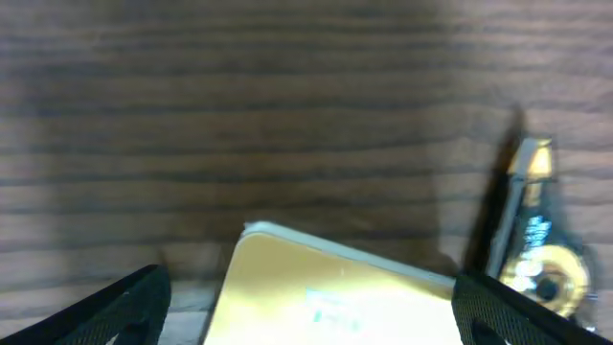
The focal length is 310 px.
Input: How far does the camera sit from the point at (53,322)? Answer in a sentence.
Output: The camera sees the point at (53,322) at a depth of 6.0 cm.
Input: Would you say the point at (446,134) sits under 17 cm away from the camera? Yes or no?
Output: Yes.
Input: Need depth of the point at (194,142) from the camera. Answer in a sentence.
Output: The point at (194,142) appears at a camera distance of 9.1 cm.
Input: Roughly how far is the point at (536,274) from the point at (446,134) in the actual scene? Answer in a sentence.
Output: In the real scene, the point at (536,274) and the point at (446,134) are separated by 5.2 cm, point to point.
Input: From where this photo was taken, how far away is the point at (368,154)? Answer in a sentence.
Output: In this image, the depth of the point at (368,154) is roughly 9.7 cm.
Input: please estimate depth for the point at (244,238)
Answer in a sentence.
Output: The scene depth at the point at (244,238) is 8.8 cm.
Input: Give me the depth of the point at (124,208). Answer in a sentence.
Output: Relative to the camera, the point at (124,208) sits at a depth of 9.3 cm.
